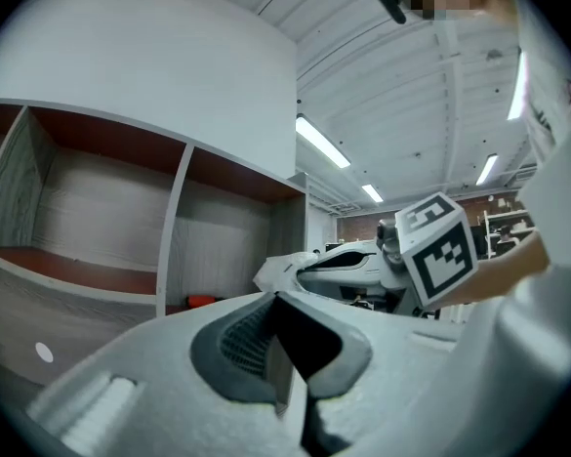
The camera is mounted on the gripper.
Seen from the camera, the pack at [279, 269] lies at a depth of 0.19 m.
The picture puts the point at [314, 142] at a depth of 1.63 m.
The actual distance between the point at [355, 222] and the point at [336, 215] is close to 0.75 m.
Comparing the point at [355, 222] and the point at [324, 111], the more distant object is the point at [355, 222].
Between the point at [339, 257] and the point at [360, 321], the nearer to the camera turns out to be the point at [360, 321].
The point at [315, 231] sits 4.72 m from the camera.
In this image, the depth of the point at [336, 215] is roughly 5.31 m.
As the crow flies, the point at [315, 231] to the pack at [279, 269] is 4.64 m.
